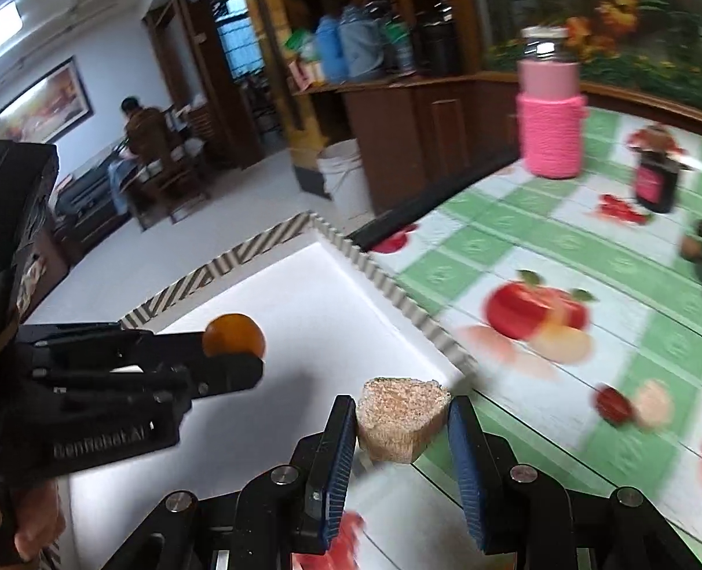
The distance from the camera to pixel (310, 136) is 203.2 centimetres.
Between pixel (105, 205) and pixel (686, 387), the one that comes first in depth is pixel (686, 387).
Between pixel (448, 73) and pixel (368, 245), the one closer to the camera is pixel (368, 245).
